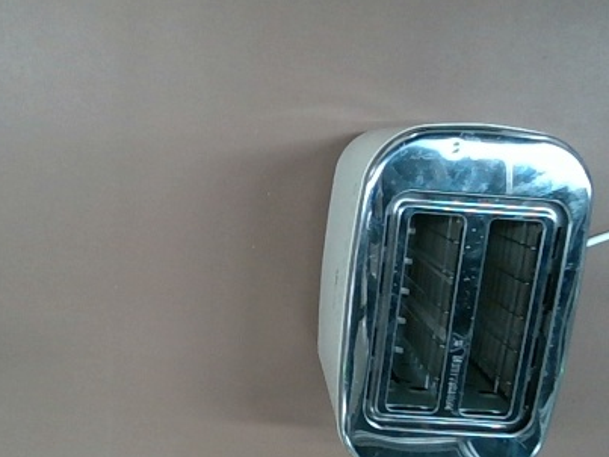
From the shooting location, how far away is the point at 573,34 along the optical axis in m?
0.56

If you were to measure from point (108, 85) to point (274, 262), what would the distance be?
0.740 feet

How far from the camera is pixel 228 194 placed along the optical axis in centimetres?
55.5

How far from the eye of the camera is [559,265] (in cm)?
40.2

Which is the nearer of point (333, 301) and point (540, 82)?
point (333, 301)

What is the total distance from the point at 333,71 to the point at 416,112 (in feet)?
0.28

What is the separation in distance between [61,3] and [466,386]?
47.0 cm

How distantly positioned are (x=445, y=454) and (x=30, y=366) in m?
0.41

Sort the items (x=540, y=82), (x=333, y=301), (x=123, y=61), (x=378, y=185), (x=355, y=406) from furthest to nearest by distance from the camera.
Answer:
(x=540, y=82), (x=123, y=61), (x=333, y=301), (x=355, y=406), (x=378, y=185)

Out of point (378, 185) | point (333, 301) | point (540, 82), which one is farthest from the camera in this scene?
point (540, 82)

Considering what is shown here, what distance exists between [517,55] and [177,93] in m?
0.31

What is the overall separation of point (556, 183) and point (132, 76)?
36.5 cm

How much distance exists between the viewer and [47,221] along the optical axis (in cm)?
54.5

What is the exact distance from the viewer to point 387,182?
1.256 feet

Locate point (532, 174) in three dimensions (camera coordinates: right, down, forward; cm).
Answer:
(14.4, -3.3, 38.9)

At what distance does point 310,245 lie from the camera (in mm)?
569

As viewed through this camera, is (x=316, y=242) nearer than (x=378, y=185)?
No

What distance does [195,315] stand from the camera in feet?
1.87

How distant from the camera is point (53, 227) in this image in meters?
0.55

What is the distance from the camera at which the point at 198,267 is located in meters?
0.56

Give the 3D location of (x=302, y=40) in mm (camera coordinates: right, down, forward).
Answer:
(-3, -168, 540)

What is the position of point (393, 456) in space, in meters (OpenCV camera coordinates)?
(0.064, 0.164, 0.415)

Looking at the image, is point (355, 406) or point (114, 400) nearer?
point (355, 406)
